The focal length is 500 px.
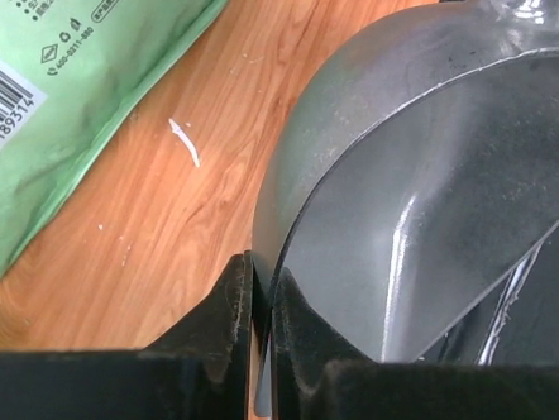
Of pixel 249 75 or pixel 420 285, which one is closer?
pixel 420 285

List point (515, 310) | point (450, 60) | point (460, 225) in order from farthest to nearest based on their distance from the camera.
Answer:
point (515, 310) → point (460, 225) → point (450, 60)

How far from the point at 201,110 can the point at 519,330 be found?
0.753 feet

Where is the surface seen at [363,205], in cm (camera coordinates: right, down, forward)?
(2.5, -0.1, 15.0)

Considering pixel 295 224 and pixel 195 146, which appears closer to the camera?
pixel 295 224

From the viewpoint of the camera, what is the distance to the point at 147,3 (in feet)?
0.814

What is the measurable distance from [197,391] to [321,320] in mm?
58

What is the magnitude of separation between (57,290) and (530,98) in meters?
0.277

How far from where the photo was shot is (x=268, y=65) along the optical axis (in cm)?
29.8

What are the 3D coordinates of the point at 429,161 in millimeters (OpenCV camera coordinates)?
(43, -14, 145)

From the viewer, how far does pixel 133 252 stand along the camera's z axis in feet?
0.978

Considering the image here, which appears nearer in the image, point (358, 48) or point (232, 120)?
point (358, 48)

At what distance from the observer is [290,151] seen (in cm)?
9.9

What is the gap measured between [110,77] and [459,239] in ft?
0.643

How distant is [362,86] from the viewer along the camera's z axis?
8.8 centimetres

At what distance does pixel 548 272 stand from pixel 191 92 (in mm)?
237

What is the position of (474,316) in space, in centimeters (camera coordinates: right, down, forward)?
(11.5, 6.3, 29.4)

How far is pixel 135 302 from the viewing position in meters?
0.298

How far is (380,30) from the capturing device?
0.317ft

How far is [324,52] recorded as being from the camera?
298mm

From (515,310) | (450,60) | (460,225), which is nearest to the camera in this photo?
(450,60)

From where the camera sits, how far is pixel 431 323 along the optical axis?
6.22 inches

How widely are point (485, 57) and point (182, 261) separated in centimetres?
24.1
